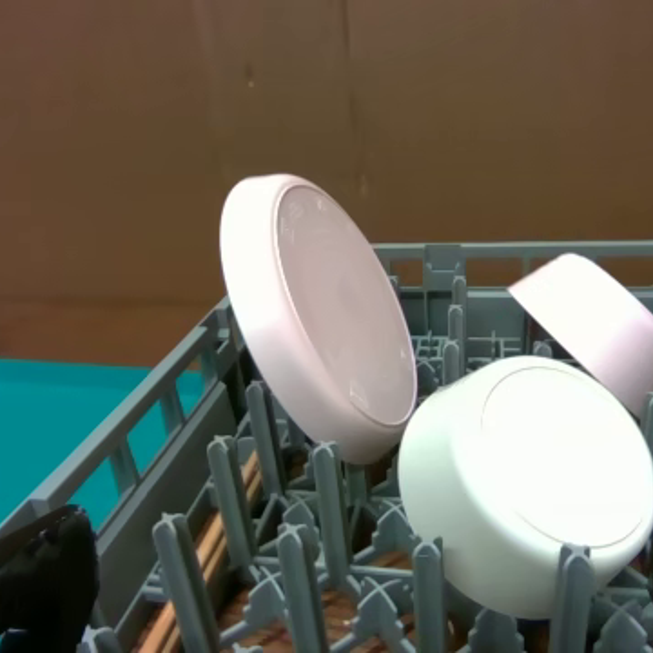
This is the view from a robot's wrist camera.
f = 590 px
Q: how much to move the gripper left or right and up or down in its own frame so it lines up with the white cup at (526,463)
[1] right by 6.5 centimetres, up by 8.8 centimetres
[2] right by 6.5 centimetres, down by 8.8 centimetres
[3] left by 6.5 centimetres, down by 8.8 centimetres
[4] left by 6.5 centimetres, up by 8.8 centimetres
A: 2
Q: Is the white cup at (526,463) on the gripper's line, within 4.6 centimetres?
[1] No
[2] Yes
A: 1
